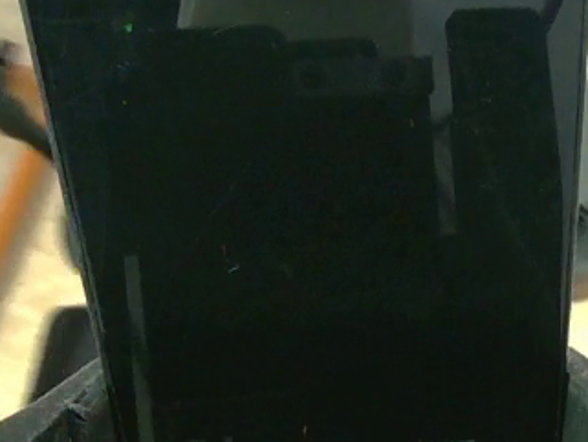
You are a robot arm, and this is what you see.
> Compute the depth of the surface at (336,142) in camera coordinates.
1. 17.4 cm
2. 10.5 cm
2
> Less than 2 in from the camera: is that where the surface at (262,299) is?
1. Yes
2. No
2
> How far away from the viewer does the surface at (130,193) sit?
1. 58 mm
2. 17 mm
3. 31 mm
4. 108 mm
4
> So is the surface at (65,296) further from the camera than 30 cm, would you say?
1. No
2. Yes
2
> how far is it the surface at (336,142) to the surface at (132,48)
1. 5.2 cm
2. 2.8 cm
2
